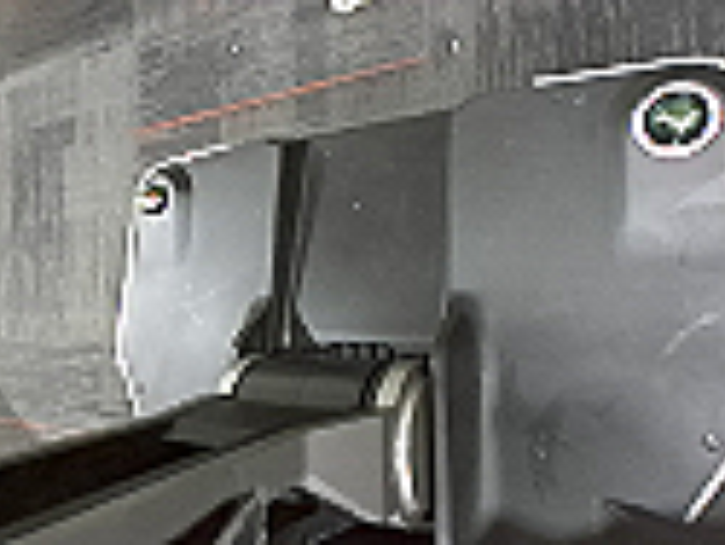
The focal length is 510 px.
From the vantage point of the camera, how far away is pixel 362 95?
0.797 meters

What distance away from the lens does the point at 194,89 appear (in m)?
0.945

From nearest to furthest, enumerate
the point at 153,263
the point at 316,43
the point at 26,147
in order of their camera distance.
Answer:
the point at 153,263, the point at 316,43, the point at 26,147

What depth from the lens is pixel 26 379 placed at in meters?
1.172

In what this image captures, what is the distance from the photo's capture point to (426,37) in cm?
75.4

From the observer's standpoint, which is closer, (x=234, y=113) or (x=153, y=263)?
(x=153, y=263)

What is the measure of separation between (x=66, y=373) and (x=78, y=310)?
150 millimetres

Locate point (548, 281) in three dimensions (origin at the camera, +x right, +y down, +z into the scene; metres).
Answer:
(0.146, 0.007, 0.406)

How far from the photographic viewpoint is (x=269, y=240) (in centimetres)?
53.4

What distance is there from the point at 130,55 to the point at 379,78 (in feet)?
1.885

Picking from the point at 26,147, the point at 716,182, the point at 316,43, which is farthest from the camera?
the point at 26,147

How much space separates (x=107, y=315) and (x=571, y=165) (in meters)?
0.963

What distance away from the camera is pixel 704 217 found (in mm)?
371

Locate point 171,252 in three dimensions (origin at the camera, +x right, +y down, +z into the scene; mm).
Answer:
(-226, -24, 588)

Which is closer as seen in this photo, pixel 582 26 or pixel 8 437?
pixel 582 26

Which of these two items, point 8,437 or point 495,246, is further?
point 8,437

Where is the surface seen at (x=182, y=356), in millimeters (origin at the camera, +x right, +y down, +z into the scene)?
(-206, 96, 571)

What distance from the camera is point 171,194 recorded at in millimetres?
588

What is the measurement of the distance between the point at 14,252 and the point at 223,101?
0.708m

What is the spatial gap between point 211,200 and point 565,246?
14.71 inches

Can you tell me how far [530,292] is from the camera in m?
0.408

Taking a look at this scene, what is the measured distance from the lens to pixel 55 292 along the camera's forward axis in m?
1.124

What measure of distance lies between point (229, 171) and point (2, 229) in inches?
38.95
